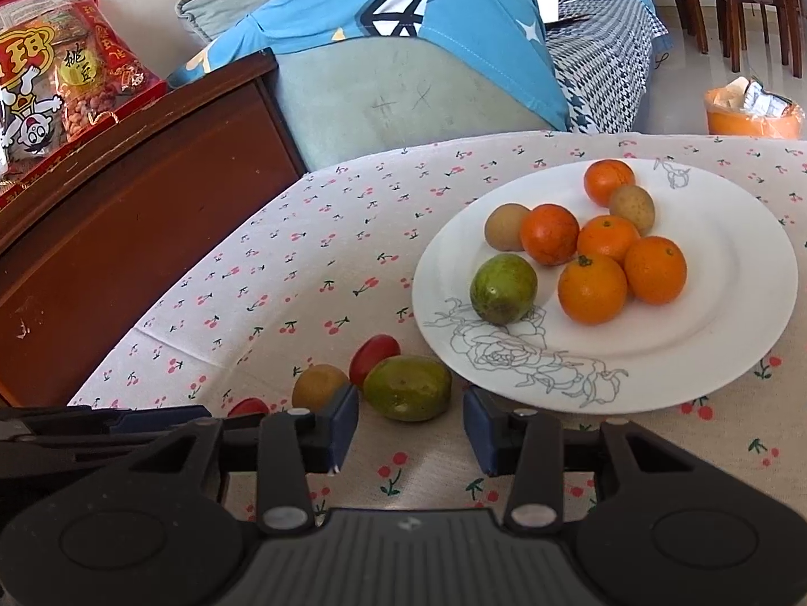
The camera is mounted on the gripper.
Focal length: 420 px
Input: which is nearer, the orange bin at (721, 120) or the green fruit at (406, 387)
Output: The green fruit.
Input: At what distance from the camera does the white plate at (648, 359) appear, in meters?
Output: About 0.14 m.
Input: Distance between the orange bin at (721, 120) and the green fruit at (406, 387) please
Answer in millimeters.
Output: About 699 mm.
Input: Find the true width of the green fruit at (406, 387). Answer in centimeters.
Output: About 4 cm.
